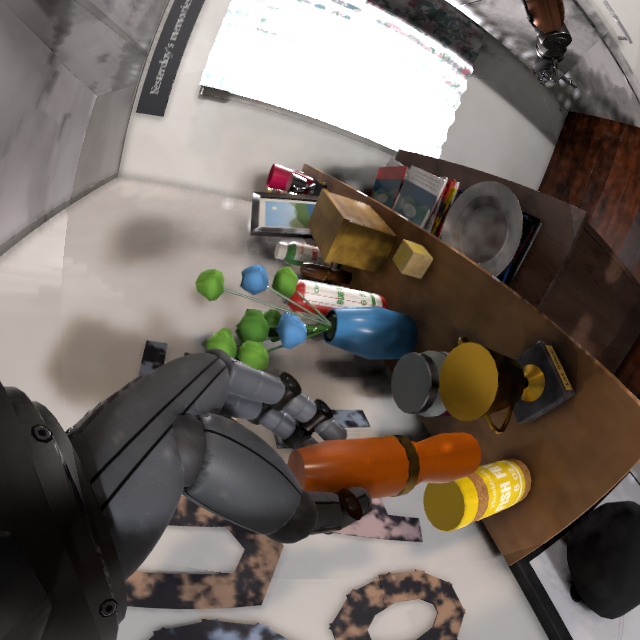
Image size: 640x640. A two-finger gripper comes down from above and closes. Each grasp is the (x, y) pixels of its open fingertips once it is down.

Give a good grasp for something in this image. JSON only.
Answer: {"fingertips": [[412, 283], [429, 242]]}

